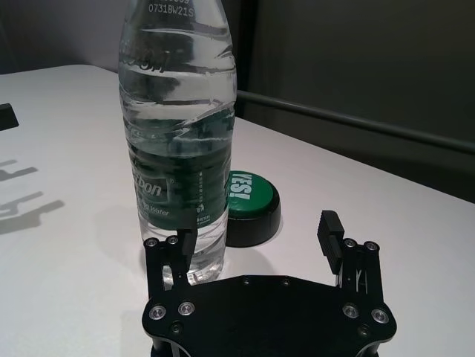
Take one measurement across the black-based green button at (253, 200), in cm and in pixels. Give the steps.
Real size ≈ 7.6 cm
Opposite edges: (252, 246), (255, 174)
Apparent size = √((255 - 252)² + (246 - 174)²) = 72 px
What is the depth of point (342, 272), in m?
0.133
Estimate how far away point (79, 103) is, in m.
0.528
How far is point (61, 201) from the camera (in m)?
0.307
